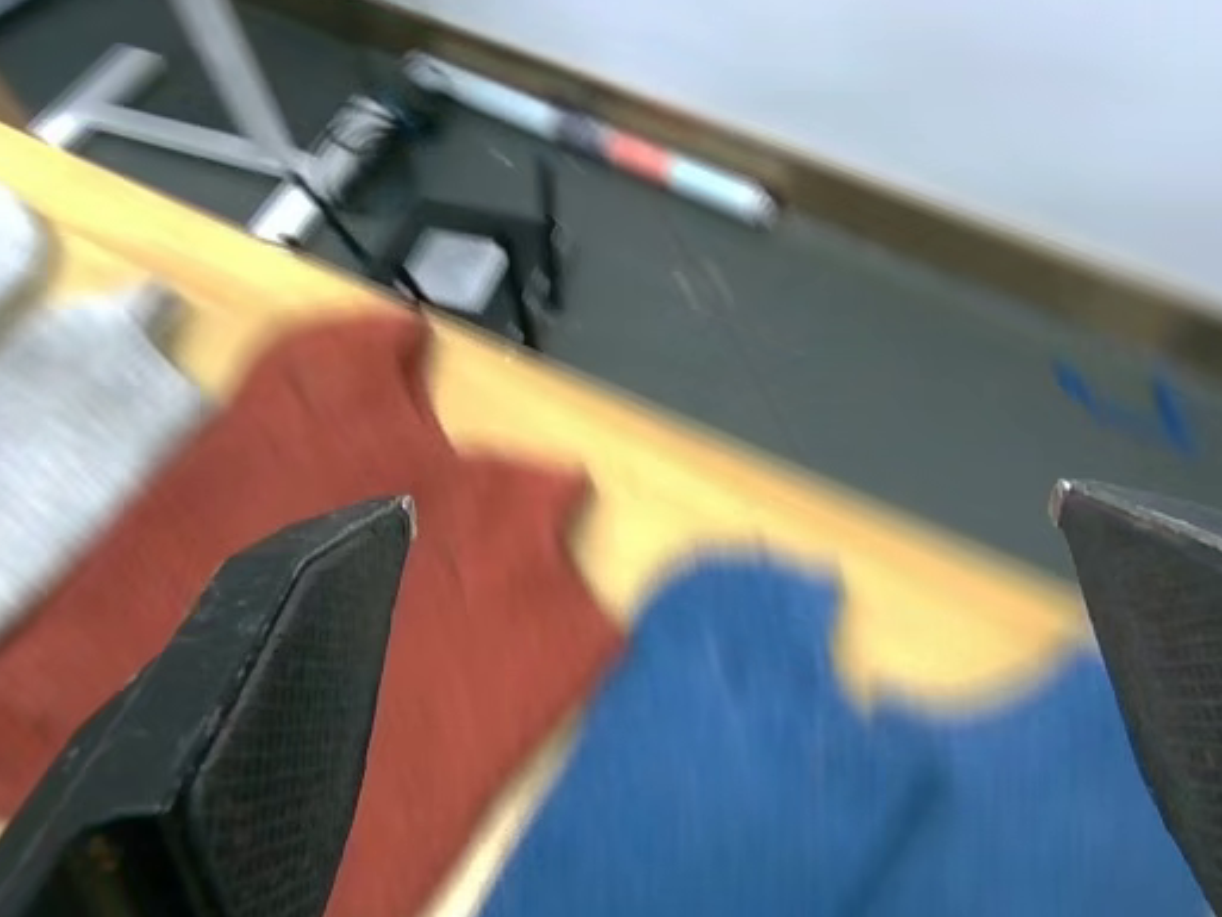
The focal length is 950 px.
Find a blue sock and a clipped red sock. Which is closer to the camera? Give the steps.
Blue sock: at (722, 815), depth ≈ 23.6 cm
Clipped red sock: at (506, 639), depth ≈ 26.5 cm
Comparison: 23.6 < 26.5
Closer to the camera: blue sock
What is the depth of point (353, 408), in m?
0.310
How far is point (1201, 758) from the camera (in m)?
0.078
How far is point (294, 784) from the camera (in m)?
0.072
